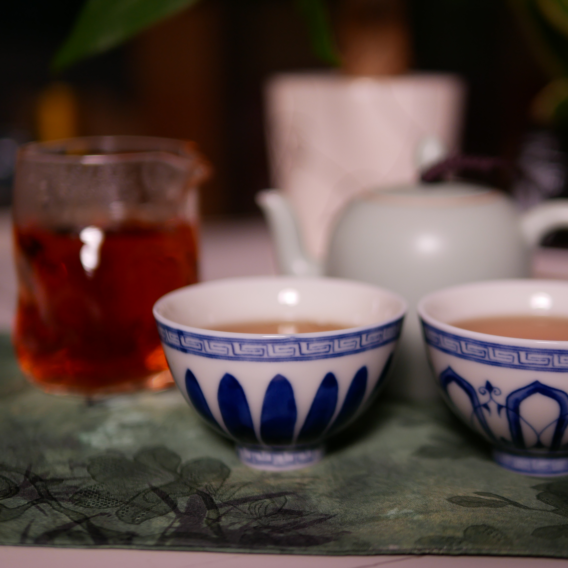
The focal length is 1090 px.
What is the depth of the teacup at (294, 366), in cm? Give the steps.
Opposite edges: (153, 309), (406, 309)
Physical size ≈ 7.9 cm
Size in the image = 406 − 153 = 253 px
Depth = focal length × physical size / size in the image = 1090 × 7.9 / 253 = 34.0 cm
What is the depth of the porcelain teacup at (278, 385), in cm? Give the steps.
Opposite edges: (153, 314), (405, 314)
Physical size ≈ 7.9 cm
Size in the image = 405 − 153 = 252 px
Depth = focal length × physical size / size in the image = 1090 × 7.9 / 252 = 34.2 cm
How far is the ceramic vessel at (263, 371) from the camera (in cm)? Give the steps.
Opposite edges: (153, 309), (406, 309)
Physical size ≈ 7.9 cm
Size in the image = 406 − 153 = 253 px
Depth = focal length × physical size / size in the image = 1090 × 7.9 / 253 = 34.0 cm
